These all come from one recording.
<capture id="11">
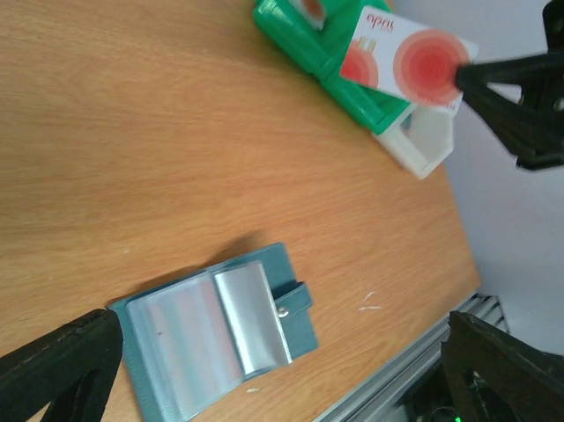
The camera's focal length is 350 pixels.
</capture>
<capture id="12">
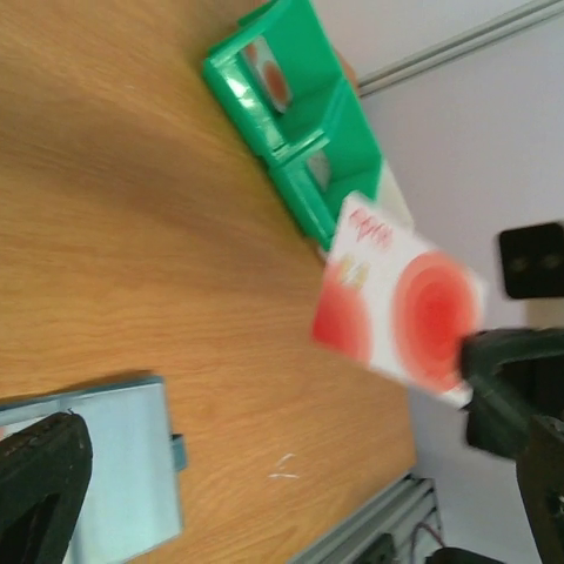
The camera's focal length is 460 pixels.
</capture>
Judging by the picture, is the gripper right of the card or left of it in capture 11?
Left.
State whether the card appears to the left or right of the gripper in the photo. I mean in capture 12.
Right.
